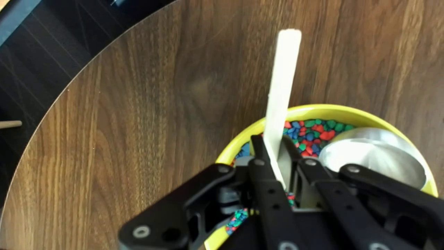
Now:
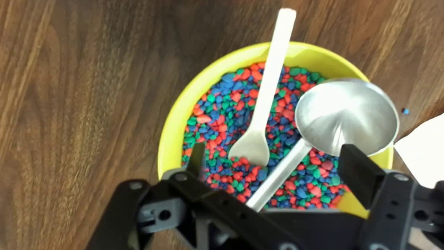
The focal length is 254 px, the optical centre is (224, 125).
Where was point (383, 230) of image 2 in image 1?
on the gripper
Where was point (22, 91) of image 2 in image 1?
[89, 186]
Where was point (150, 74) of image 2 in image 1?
[182, 148]
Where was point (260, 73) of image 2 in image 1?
hidden
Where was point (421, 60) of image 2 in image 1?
out of view
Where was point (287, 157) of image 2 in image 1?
hidden
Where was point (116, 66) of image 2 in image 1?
[154, 149]
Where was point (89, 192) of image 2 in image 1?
out of view
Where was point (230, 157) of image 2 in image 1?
hidden
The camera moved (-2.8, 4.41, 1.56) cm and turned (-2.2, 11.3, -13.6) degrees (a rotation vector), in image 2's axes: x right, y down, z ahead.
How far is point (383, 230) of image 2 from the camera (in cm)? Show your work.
Match in image 1: it moves with the camera, so can't triangulate
Depth ≈ 7.5 cm
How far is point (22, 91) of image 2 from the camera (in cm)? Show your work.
Match in image 1: (89, 186)
Lens distortion: small
Without the rotation = (89, 186) rotated by (2.2, -11.3, 13.6) degrees = (6, 140)
Disparity in y = 140 - 91 = 49 px
Pixels from centre = 140 - 125 = 15 px
Depth = (focal length · move down - pixels from centre · move ahead) / disparity = (254 · 4.41 - 15 · 1.56) / 49 = (1120.14 - 23.4) / 49 = 1096.74 / 49 = 22.4 cm
